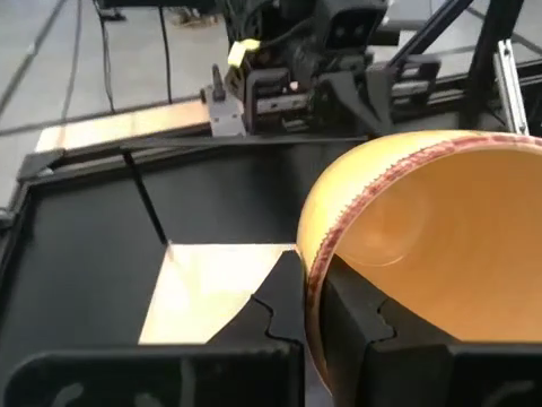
Input: Between the orange mug at pixel (477, 249) and pixel (330, 347), which is further from where the shot was taken?
Output: the orange mug at pixel (477, 249)
Input: what is distance of pixel (47, 166) to the camera
Output: about 58.7cm
Input: Say the depth of pixel (381, 97).
Output: about 30.8cm
Input: Tell me the distance from the viewpoint to pixel (230, 309).
Output: about 35.1cm
Input: Is pixel (437, 153) more than 10cm from where the picture was taken? Return a boolean.
Output: false
Input: Between pixel (285, 164) and pixel (260, 93), what's closest to the camera?
Output: pixel (260, 93)
